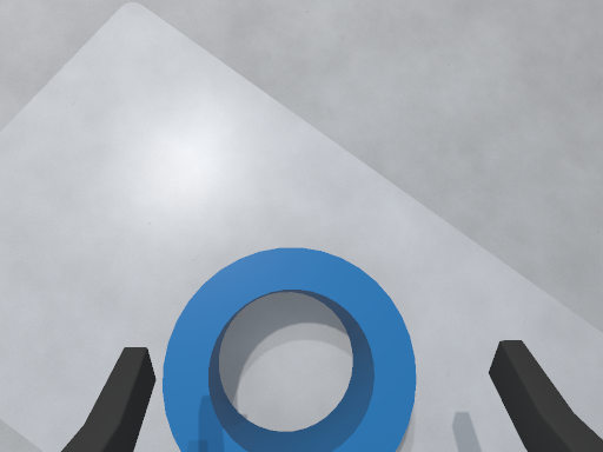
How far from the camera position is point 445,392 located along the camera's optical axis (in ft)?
0.807

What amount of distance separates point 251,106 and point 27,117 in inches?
5.21

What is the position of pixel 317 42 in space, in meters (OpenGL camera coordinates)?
(0.010, 0.121, -0.280)

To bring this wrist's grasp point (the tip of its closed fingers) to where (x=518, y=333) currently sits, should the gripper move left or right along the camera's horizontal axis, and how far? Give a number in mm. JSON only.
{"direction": "right", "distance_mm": 123}

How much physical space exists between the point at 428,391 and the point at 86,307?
0.199 m

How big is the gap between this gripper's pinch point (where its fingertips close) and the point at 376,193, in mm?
151

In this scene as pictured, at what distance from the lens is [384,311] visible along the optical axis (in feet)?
0.666

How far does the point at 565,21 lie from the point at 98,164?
0.329 m

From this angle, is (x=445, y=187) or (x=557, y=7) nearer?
(x=445, y=187)

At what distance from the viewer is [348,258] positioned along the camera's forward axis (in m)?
0.255

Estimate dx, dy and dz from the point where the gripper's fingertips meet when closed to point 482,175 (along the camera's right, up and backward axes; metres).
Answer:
(0.109, 0.074, -0.142)

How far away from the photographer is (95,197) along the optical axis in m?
0.248

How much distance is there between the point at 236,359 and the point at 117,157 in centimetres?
13.8

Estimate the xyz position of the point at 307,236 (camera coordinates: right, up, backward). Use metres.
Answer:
(0.004, -0.006, -0.255)

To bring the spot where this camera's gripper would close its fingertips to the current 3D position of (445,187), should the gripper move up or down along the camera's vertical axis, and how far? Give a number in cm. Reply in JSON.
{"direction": "up", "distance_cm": 6.6}

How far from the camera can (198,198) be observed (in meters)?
0.253

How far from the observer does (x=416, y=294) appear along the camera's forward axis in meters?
0.255

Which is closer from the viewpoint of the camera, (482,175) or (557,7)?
(482,175)

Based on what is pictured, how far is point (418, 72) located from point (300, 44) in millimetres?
80

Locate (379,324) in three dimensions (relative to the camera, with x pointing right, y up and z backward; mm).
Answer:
(37, -47, -202)

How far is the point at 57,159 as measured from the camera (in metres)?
0.250

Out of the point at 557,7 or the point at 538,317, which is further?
the point at 557,7

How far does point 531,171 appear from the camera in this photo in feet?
0.911

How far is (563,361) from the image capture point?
0.838ft

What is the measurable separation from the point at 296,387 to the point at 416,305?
0.085m
